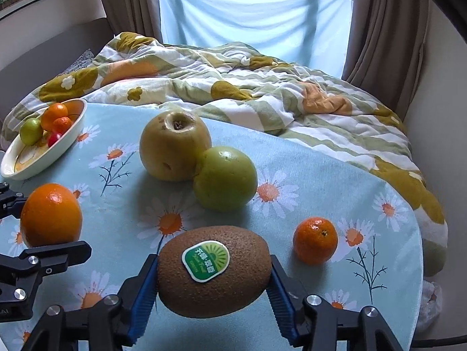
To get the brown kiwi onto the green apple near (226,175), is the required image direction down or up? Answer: up
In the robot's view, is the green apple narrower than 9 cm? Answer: Yes
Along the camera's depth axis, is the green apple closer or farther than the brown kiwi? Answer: farther
